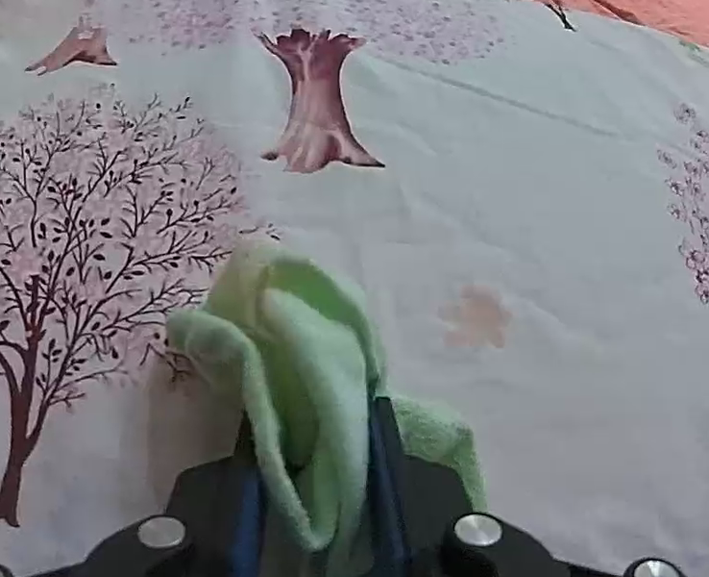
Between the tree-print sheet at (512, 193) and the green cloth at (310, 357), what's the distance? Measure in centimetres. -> 11.9 cm
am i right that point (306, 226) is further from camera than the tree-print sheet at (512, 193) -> No
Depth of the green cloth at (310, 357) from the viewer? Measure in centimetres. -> 10.3 cm
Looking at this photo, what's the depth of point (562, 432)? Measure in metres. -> 0.140 m
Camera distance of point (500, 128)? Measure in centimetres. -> 22.0 cm
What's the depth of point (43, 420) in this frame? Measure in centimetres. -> 11.9 cm
